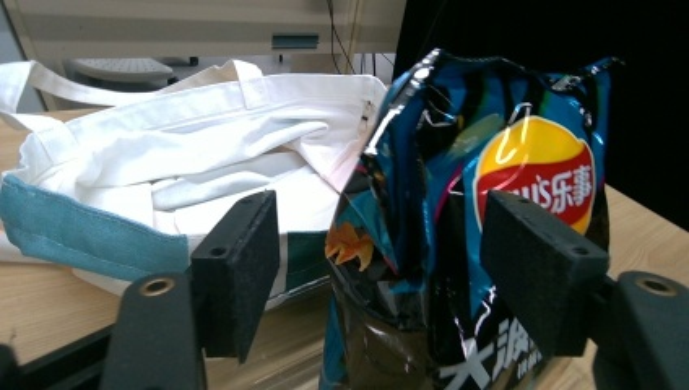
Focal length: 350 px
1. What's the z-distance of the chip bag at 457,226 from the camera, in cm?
10.4 cm
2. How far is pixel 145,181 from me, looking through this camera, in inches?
11.9 in
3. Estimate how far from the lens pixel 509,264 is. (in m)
0.087 m
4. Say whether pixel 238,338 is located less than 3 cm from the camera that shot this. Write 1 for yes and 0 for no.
0
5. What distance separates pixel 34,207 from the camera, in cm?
16.0 cm
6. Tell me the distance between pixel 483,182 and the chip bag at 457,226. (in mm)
17 mm
